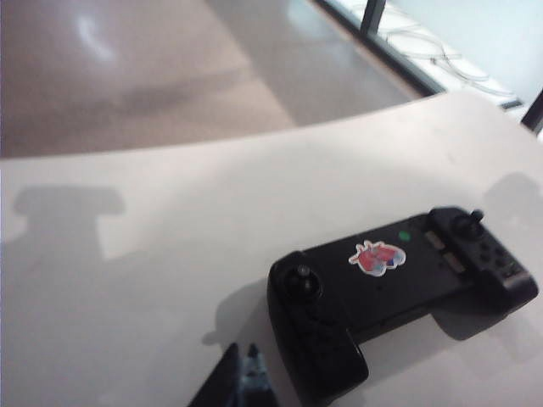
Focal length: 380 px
from the fingertips, is the green light under 610 millimetres away
yes
from the fingertips, is the remote control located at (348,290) under 400 millimetres away
yes
